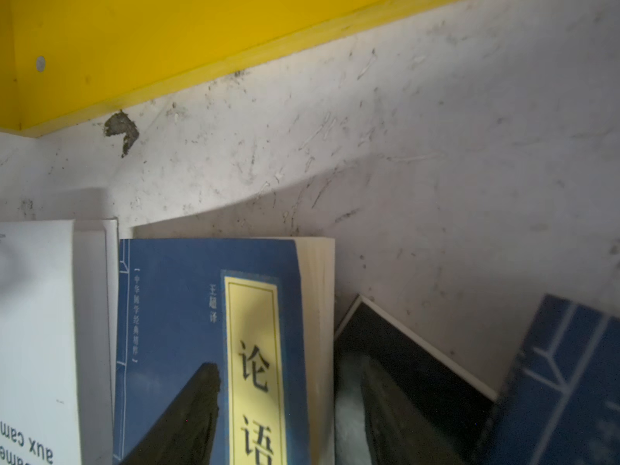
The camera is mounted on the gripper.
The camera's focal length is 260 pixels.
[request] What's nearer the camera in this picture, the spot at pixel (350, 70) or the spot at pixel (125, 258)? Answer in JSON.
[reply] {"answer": "spot at pixel (350, 70)"}
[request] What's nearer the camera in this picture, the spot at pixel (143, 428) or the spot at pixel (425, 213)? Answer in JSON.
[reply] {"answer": "spot at pixel (425, 213)"}
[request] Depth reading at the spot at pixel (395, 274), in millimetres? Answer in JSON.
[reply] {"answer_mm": 111}
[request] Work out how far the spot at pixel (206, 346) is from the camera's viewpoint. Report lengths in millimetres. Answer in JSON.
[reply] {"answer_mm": 113}
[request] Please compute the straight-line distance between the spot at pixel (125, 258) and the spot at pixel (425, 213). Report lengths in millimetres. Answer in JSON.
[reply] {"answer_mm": 160}
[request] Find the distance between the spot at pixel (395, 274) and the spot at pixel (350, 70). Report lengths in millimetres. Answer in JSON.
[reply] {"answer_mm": 83}
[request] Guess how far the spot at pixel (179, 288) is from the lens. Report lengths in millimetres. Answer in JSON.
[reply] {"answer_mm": 123}
